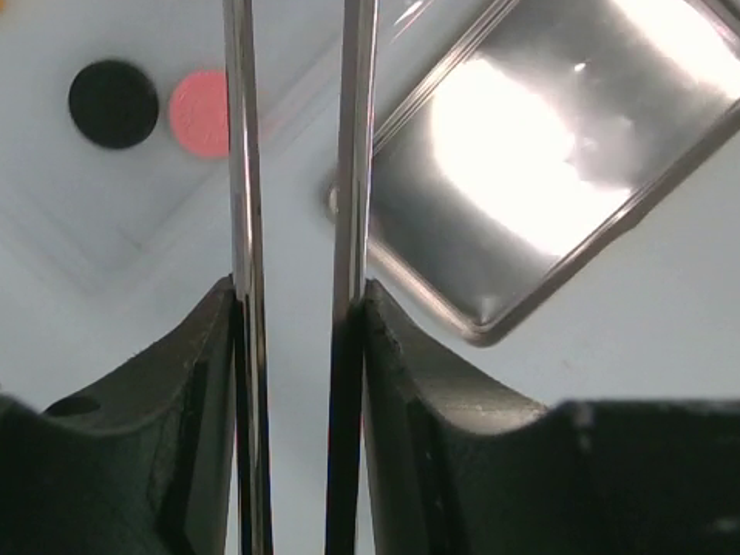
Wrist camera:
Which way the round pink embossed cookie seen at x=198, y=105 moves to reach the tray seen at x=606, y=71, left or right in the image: right.
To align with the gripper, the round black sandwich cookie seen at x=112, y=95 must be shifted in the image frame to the right.
